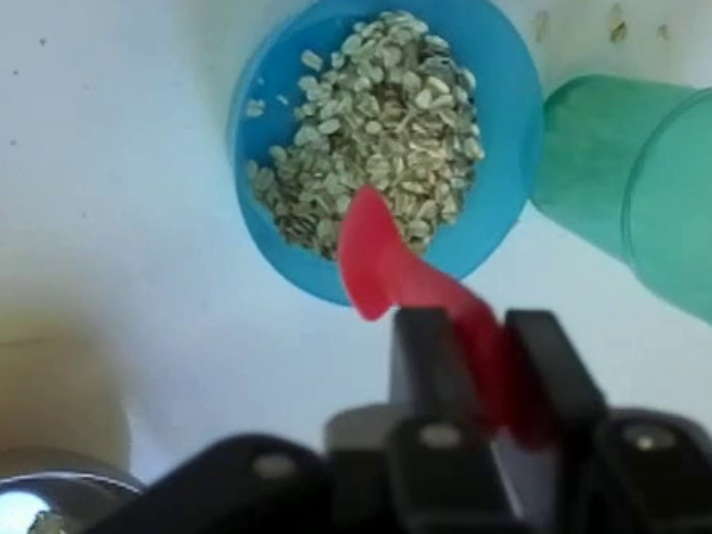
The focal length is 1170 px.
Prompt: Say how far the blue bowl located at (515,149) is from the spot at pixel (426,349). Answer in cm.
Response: I'd say 31.1 cm.

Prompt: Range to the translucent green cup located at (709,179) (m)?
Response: The camera is 0.387 m from the translucent green cup located at (709,179).

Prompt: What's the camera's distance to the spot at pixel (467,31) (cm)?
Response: Approximately 44.2 cm.

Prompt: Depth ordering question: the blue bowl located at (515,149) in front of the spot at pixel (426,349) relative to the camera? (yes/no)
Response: no

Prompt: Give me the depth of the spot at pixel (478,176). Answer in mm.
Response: It's about 453 mm away.

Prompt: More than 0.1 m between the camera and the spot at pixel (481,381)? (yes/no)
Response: yes

